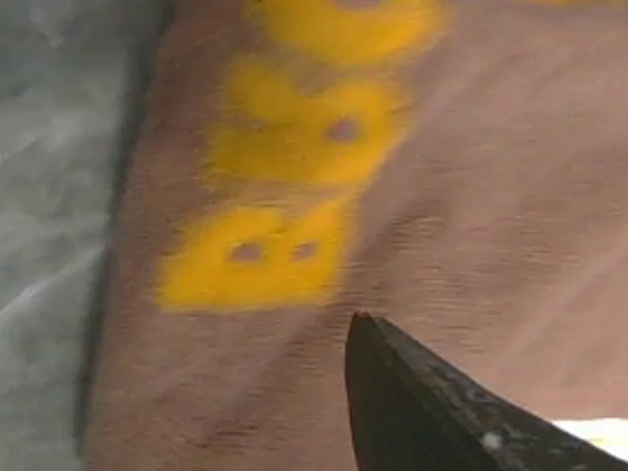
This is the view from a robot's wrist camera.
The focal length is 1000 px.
Prompt: How far into the scene is the spot at (192, 17), counting from the camera?
1) 16.7cm
2) 37.9cm
3) 25.1cm
4) 57.2cm
Response: 1

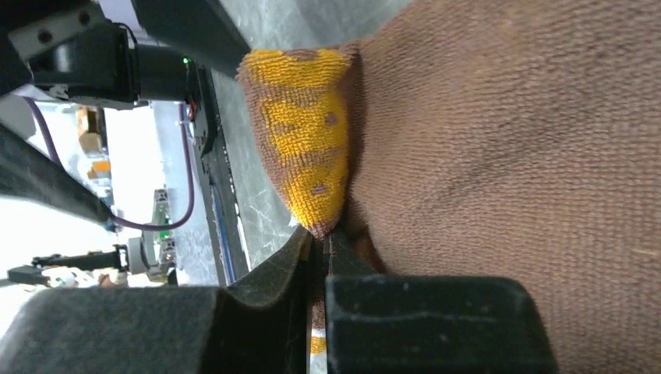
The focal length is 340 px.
Prompt: How far into the scene is the spot at (557, 268), counting from the camera?
1) 8.0cm
2) 12.5cm
Response: 1

